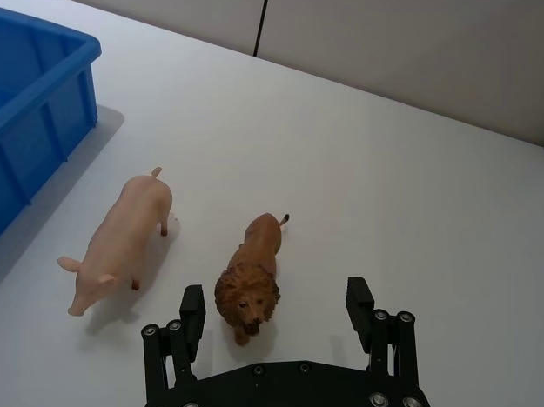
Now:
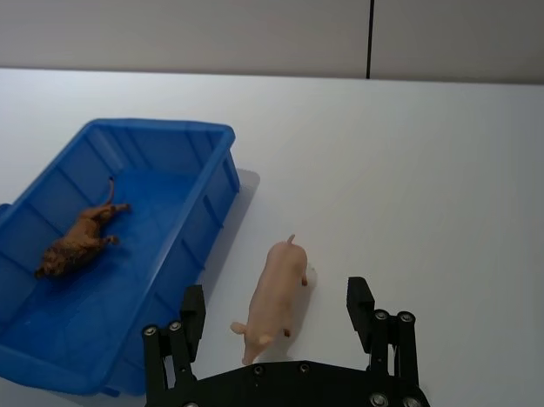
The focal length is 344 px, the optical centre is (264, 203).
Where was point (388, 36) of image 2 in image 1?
[280, 16]
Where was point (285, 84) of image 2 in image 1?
[168, 37]
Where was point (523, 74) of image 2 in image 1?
[381, 85]
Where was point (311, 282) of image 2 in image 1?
[172, 232]
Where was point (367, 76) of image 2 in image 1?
[254, 54]
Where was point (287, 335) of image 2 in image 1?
[135, 288]
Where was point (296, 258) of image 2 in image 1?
[160, 193]
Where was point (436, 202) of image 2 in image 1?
[307, 172]
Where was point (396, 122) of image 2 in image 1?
[277, 97]
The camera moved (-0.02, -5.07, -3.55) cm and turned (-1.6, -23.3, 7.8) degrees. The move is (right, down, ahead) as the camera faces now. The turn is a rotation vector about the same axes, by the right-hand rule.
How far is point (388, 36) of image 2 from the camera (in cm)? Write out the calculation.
In image 1: (280, 16)
Lens distortion: small
With the camera's turn undone = (280, 16) rotated by (1.6, 23.3, -7.8) degrees = (402, -26)
Shift in y = -26 - 36 = -62 px
Pixels from centre = -26 - 203 = -229 px
Depth = (focal length · move down - pixels from centre · move ahead) / shift = (344 · (-5.07) - (-229) · (-3.55)) / (-62) = (-1744.08 - 812.95) / (-62) = -2557.03 / (-62) = 41.2 cm
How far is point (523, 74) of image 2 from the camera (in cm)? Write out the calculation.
In image 1: (381, 85)
Lens distortion: small
With the camera's turn undone = (381, 85) rotated by (1.6, 23.3, -7.8) degrees = (551, 11)
Shift in y = 11 - 74 = -63 px
Pixels from centre = 11 - 203 = -192 px
Depth = (focal length · move down - pixels from centre · move ahead) / shift = (344 · (-5.07) - (-192) · (-3.55)) / (-63) = (-1744.08 - 681.6) / (-63) = -2425.68 / (-63) = 38.5 cm
